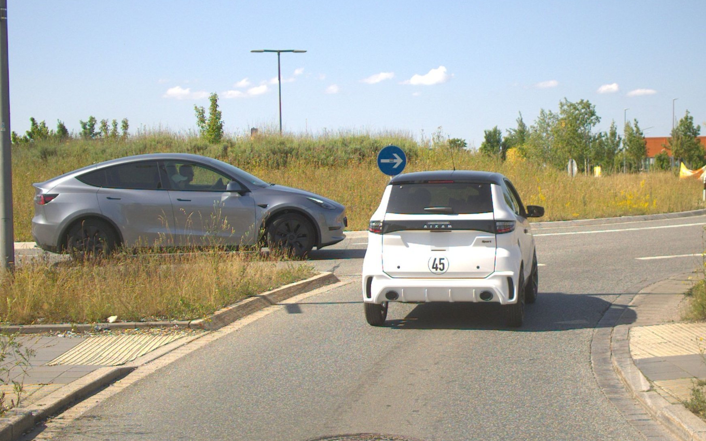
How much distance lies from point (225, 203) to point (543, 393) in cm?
1114

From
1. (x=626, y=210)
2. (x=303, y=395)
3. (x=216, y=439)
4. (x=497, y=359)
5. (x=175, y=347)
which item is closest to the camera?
(x=216, y=439)

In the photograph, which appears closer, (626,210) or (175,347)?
(175,347)

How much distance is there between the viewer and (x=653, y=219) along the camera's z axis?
2863 centimetres

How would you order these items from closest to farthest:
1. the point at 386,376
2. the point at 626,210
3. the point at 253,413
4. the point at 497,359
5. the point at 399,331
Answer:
the point at 253,413, the point at 386,376, the point at 497,359, the point at 399,331, the point at 626,210

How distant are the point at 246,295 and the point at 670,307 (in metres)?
4.43

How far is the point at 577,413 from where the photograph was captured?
8.91 meters

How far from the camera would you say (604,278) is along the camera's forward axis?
55.9 ft

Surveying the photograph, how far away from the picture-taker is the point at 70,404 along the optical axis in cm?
898

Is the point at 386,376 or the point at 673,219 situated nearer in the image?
the point at 386,376

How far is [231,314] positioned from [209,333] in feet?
2.33

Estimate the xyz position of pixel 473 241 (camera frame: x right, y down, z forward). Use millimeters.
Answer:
(1116, 198, 12857)

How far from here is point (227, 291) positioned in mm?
14232

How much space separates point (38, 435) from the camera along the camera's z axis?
803 centimetres

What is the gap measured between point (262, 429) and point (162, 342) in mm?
3961

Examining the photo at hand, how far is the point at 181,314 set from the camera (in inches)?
518

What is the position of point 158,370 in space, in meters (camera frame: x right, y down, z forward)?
(-1.52, 1.16, 10.84)

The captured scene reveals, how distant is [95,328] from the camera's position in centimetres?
1290

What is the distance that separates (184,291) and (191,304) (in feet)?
0.78

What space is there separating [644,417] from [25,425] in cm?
379

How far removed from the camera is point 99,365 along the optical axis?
35.7ft

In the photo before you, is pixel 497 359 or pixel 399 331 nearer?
pixel 497 359

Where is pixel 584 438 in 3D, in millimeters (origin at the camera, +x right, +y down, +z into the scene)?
(1343, 1258, 8043)
